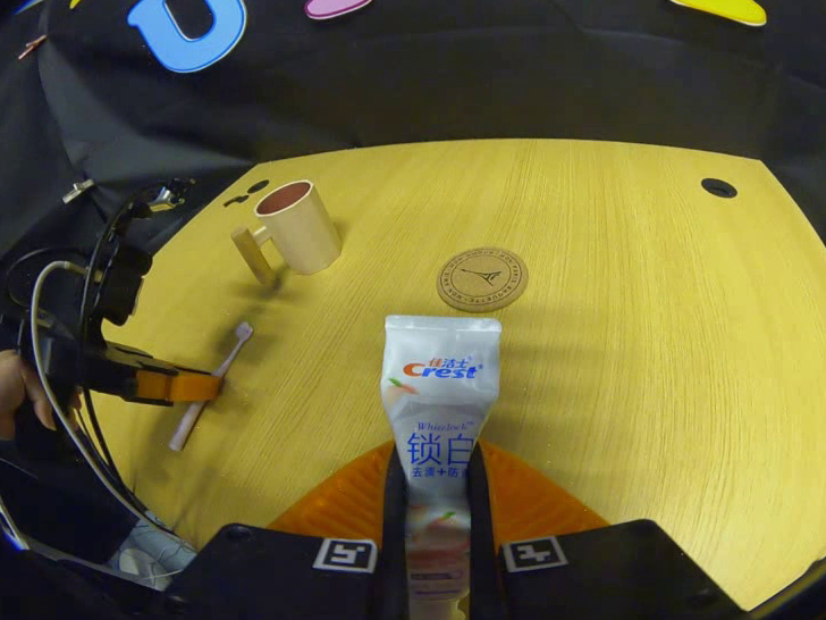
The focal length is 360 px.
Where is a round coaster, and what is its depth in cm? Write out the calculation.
Pixel: (482, 276)
Edges: (437, 279), (527, 279)
Apparent size = 527 − 437 = 90 px
Physical size ≈ 9.0 cm
Distance = focal length × physical size ÷ apparent size = 360 × 9.0 ÷ 90 = 36.0 cm
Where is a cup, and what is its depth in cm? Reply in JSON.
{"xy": [296, 225], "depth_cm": 37.8}
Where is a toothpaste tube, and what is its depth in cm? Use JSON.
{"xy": [443, 350], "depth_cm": 13.2}
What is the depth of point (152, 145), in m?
0.69
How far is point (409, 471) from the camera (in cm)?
11.3
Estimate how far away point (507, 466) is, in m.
0.12
